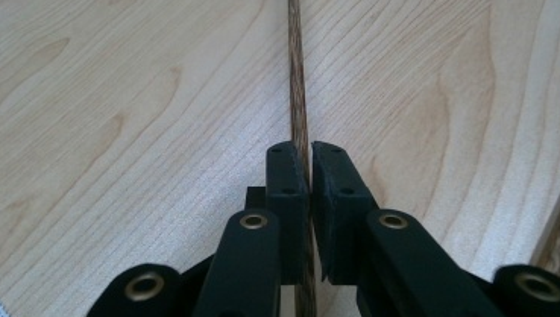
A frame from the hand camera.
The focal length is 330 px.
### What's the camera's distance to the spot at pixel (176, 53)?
15.3 cm

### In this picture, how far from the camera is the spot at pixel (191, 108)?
14.0 cm

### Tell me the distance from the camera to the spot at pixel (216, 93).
14.4 cm

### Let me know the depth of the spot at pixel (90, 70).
14.9 cm

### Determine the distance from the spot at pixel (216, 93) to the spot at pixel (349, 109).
5.8 cm

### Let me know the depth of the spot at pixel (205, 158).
13.1 cm

